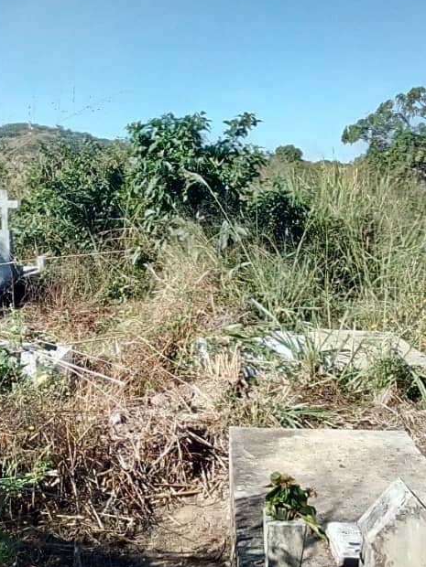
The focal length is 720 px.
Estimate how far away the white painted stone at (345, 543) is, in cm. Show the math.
Opposite edges: (339, 521), (339, 566)
Actual size ~ 16.7 cm
Size in pixels = 566 - 521 = 45 px
Distance = focal length * actual size / size in pixels = 720 * 16.7 / 45 = 267.2 cm
